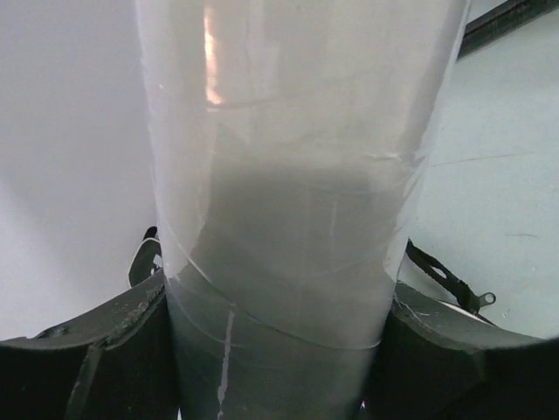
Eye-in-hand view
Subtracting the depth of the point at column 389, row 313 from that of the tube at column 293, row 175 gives -28 mm.
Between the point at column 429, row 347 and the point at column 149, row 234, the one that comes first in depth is the point at column 429, row 347.
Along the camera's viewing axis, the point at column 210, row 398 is 90 mm out.
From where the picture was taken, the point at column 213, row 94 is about 56 mm away.
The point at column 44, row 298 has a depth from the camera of 596 mm.
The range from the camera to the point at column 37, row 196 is 601 mm.
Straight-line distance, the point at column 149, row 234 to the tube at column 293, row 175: 694 mm.
